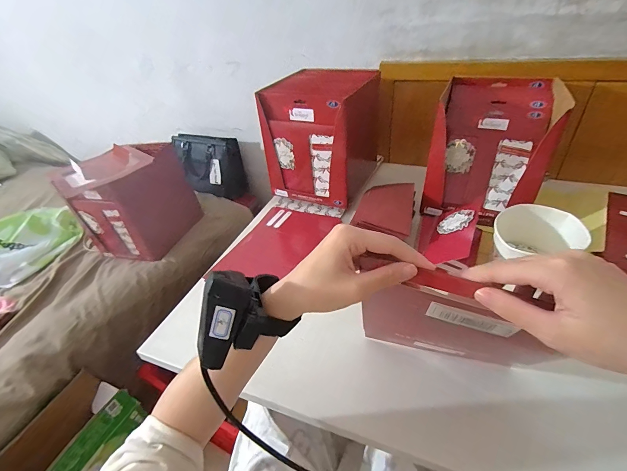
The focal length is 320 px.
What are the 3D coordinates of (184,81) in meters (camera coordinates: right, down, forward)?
(-0.442, -0.527, 1.085)

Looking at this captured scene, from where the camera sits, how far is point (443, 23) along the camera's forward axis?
0.732 meters

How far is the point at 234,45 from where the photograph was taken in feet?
3.136

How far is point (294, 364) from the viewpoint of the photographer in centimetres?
43.9

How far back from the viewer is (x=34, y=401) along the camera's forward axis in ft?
1.918

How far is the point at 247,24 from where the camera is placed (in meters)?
0.914

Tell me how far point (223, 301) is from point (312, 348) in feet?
0.836

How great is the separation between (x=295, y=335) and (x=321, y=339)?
0.125 feet

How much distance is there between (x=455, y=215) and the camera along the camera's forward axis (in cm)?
61.0

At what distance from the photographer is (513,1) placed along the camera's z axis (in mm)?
671

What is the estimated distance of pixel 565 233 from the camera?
49.9cm

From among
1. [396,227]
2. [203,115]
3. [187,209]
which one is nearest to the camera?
[396,227]

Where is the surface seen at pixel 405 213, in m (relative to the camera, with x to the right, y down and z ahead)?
(0.181, -0.043, 0.624)

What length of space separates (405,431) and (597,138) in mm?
896

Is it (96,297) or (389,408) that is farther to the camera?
(96,297)

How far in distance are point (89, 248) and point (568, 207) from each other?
1.238 metres

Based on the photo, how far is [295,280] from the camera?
258 millimetres

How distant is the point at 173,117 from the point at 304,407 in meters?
1.145

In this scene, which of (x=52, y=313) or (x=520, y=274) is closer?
(x=520, y=274)

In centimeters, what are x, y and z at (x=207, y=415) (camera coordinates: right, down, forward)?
(-10.5, 17.8, 31.4)

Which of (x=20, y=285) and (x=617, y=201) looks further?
(x=20, y=285)

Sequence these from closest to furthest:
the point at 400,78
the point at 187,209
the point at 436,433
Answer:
1. the point at 436,433
2. the point at 400,78
3. the point at 187,209

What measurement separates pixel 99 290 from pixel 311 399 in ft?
1.956
